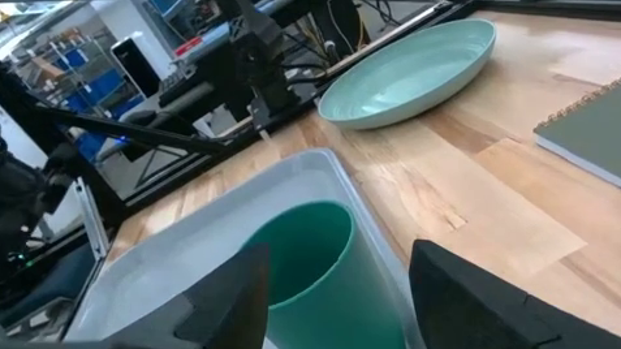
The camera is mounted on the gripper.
Distance from the fingertips to the cup near (323,296): 100 mm.
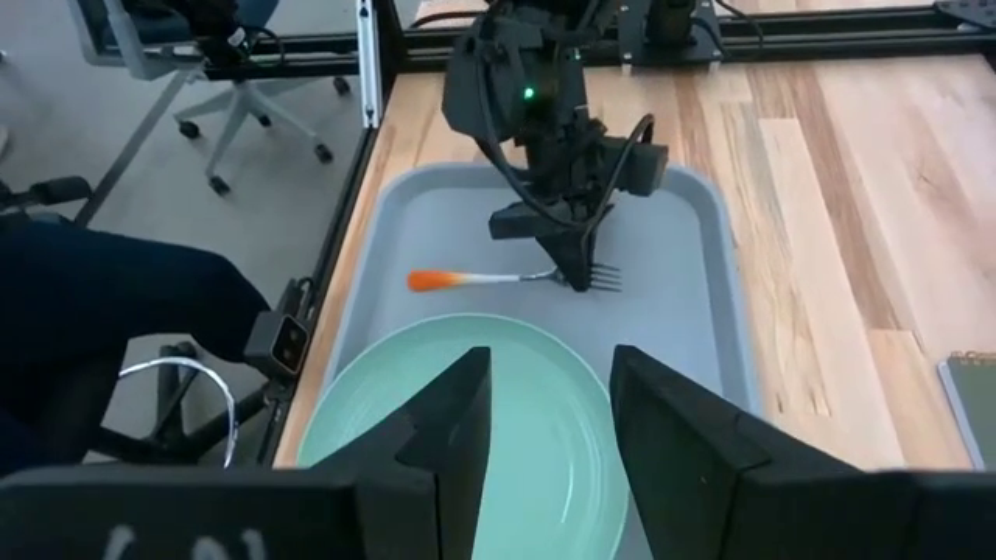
Distance from the fingertips to the fork near (514,279): 394 mm.
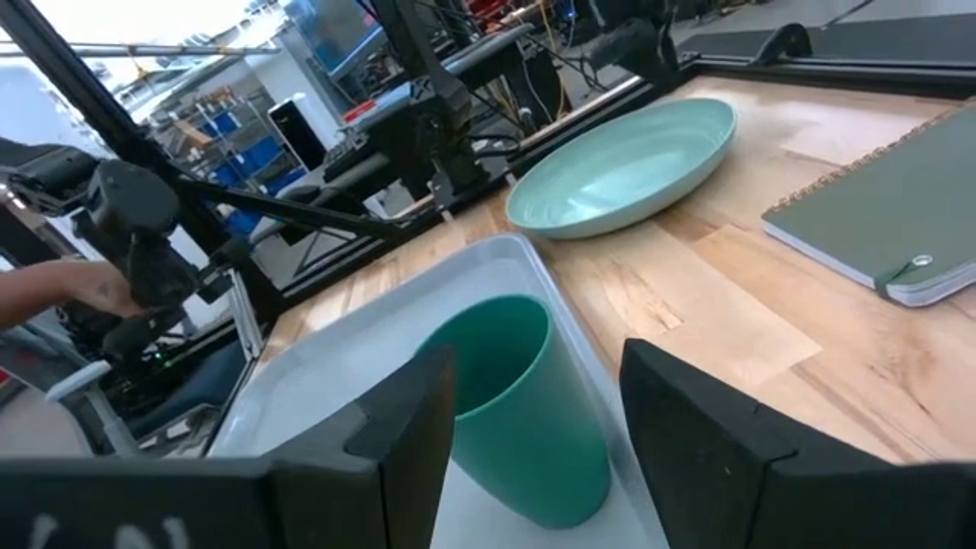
Distance from the fingertips to the cup near (511,403): 98 mm.
